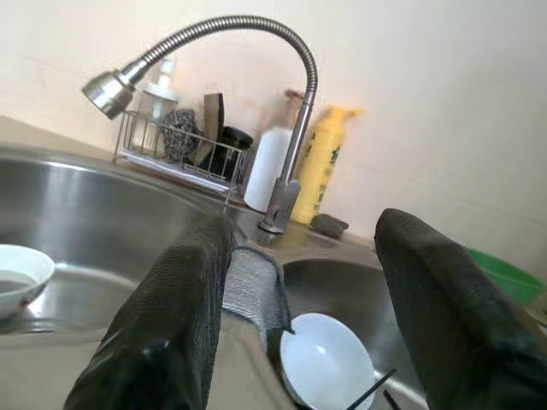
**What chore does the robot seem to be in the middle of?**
Probably washing dishes.

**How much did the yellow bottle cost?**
Can't tell from the photo.

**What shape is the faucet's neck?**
It is curved in an arch, bending over and down toward the spray head.

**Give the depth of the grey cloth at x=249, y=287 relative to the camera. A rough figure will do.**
30 cm

